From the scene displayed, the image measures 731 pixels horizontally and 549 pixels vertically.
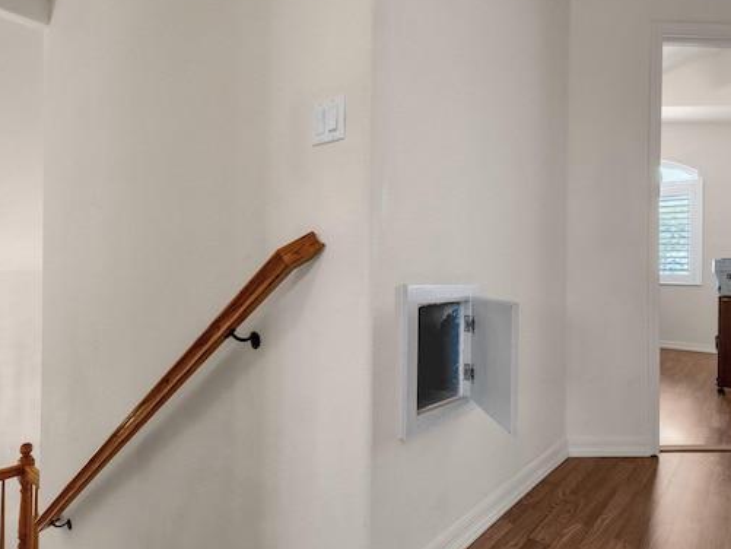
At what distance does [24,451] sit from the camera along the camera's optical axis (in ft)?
10.5

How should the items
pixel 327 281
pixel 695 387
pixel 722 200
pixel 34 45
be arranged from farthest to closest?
pixel 722 200, pixel 695 387, pixel 34 45, pixel 327 281

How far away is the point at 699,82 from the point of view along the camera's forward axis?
5.18 m

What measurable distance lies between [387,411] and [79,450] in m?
1.91

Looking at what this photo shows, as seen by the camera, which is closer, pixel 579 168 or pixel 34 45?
pixel 579 168

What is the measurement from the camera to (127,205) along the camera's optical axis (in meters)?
2.22

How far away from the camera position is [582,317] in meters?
2.57

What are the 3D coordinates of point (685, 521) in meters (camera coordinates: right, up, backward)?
(1.11, -0.86, -1.92)

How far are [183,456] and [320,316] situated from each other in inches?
34.8

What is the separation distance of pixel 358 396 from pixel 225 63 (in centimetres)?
118

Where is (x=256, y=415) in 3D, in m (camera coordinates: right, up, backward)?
(-0.33, -0.43, -1.63)

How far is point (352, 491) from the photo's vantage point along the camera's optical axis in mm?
1357

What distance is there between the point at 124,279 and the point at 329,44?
4.57 feet

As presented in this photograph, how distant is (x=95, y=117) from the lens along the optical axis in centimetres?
243

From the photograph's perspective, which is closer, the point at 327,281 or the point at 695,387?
the point at 327,281

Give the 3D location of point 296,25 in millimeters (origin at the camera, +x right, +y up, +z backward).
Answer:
(-197, 711, -1513)

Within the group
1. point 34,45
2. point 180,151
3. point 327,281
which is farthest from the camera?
point 34,45

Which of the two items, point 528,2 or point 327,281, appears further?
point 528,2

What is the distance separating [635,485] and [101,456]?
2.14 meters

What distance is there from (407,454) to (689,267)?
19.0 ft

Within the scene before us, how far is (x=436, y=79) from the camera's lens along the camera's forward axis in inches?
61.5

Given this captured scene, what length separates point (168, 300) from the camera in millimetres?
2004

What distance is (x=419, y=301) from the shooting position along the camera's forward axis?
1.44 meters
